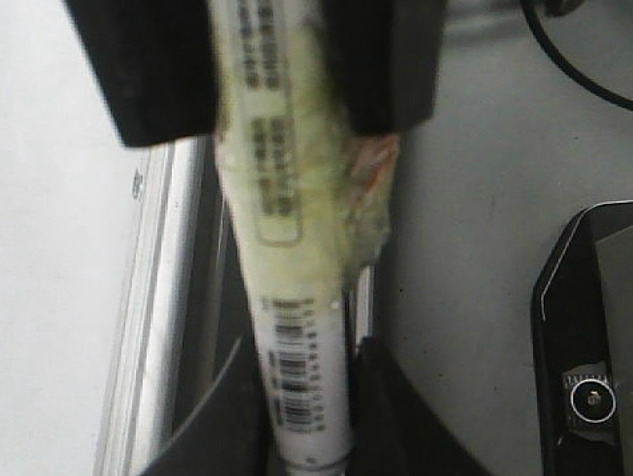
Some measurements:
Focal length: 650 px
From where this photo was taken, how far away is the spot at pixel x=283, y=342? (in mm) 88 millimetres.
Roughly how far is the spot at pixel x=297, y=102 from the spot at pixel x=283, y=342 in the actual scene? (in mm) 33 millimetres.
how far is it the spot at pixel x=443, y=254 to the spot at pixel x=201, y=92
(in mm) 1035 millimetres.
